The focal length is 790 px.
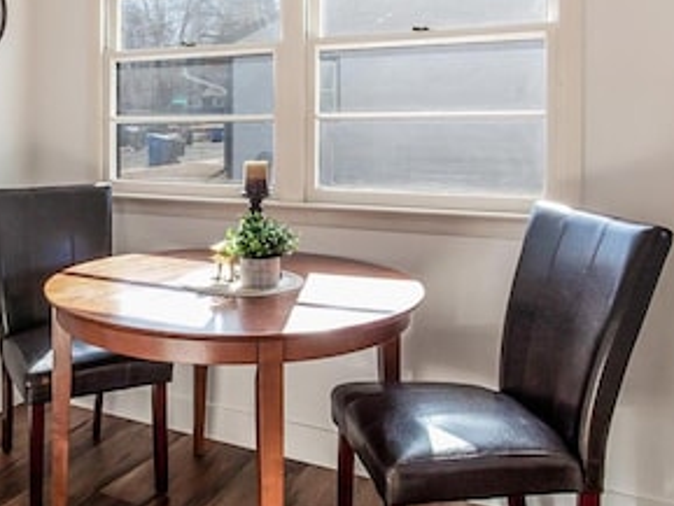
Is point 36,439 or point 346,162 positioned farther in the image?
point 346,162

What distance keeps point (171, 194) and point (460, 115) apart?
1127mm

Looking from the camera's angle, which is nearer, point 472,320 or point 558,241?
point 558,241

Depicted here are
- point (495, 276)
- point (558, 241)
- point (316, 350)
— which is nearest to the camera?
point (316, 350)

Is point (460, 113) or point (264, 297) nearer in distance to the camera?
point (264, 297)

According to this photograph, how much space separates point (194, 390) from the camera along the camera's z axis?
2.91m

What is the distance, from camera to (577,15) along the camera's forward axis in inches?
96.5

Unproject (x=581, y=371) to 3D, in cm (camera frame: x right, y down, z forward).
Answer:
(54, 27, 196)

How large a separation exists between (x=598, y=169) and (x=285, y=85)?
1045 mm

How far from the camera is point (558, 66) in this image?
2.49 meters

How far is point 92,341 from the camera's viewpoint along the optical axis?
6.26 ft

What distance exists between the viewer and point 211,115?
9.83ft

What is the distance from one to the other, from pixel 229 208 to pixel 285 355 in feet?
4.06

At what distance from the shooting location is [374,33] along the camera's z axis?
8.90ft

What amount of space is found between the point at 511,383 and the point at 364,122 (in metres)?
1.02

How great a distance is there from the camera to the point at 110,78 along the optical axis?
3110mm

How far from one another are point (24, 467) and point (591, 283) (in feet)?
6.32

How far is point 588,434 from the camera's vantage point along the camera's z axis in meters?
1.92

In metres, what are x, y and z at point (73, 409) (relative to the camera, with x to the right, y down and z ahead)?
(-1.10, 0.66, 3.21)

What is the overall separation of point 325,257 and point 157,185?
79 centimetres

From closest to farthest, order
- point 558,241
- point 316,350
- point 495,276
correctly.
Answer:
point 316,350
point 558,241
point 495,276

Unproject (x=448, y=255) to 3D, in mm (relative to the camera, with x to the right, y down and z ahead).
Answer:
(342, 4, 2665)

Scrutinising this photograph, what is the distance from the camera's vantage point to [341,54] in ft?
9.16
